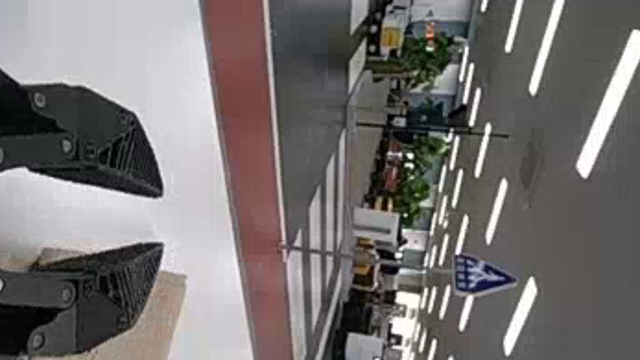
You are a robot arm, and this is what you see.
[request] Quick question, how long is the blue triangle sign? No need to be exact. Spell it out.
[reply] forty-one centimetres
